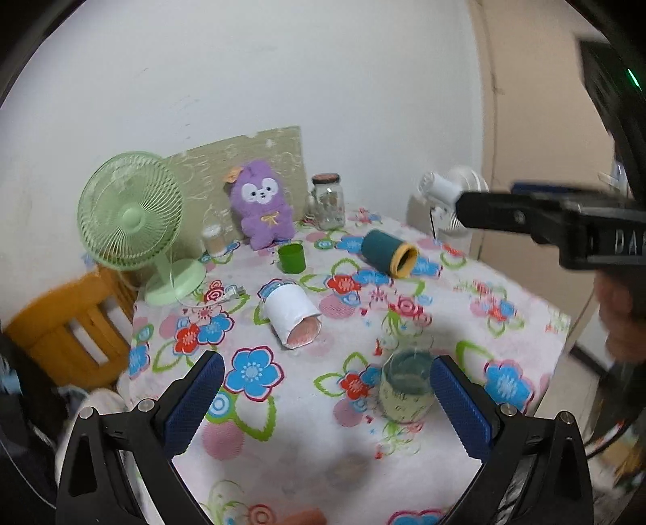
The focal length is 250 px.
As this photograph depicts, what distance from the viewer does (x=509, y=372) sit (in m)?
0.255

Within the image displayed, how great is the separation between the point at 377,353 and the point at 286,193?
53.1 centimetres

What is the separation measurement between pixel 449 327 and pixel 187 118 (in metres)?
0.702

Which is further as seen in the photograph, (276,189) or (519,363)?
(276,189)

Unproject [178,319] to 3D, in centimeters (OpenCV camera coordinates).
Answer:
(-28.5, 7.3, 41.8)

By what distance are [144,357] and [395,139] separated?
3.190ft

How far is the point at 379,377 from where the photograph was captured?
0.293 metres

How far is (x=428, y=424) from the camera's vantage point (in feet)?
0.754

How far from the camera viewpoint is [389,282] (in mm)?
444

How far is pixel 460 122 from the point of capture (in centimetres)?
88.8

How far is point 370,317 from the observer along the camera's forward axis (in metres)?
0.380

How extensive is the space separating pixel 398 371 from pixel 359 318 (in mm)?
160

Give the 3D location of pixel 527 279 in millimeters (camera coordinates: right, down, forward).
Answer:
(1138, -14, 1053)

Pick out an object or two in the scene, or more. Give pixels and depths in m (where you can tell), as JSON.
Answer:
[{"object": "glass cup", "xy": [407, 385]}, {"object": "white cup", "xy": [291, 314], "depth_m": 0.320}, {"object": "glass jar", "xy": [328, 201]}, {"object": "purple plush", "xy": [265, 204], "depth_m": 0.563}, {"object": "small green cup", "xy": [291, 257], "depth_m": 0.477}, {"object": "green fan", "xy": [131, 210], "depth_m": 0.302}]

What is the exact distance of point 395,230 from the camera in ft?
2.020

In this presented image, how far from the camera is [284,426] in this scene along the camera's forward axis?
0.251 m

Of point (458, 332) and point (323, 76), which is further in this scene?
point (323, 76)

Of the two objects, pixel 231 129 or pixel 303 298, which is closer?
pixel 303 298
